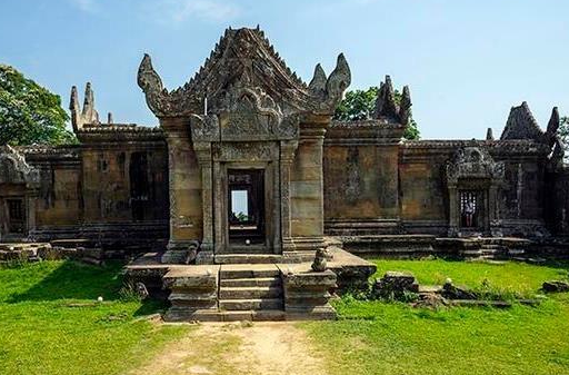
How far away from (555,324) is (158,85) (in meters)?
9.69

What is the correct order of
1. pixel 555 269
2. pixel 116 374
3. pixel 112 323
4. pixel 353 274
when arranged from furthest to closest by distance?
1. pixel 555 269
2. pixel 353 274
3. pixel 112 323
4. pixel 116 374

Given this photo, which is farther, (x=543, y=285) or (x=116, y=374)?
(x=543, y=285)

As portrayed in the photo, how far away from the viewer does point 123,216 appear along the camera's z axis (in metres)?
18.0

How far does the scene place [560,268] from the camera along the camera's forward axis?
15645 millimetres

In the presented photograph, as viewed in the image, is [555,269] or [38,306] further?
[555,269]

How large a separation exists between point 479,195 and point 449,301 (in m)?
10.0

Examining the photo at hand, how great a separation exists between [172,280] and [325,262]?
3085 mm

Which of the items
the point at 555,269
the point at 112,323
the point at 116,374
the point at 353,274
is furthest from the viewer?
the point at 555,269

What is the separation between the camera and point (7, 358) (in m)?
6.93

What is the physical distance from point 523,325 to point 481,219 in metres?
10.8

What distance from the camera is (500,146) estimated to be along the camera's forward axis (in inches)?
770

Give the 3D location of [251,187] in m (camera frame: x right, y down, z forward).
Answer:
(-1.56, 0.00, 23.08)

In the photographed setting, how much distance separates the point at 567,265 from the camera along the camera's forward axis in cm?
1624

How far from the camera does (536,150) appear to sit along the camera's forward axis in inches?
772

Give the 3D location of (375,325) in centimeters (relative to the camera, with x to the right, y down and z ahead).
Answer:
(159, 243, 869)

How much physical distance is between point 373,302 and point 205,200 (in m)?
4.49

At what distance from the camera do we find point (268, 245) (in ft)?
38.9

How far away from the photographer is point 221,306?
9.55m

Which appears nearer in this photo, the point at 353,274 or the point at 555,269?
the point at 353,274

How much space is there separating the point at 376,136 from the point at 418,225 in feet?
12.4

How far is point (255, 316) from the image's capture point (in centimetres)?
933

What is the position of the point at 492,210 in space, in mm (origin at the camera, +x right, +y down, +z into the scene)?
(7882, 884, 18853)
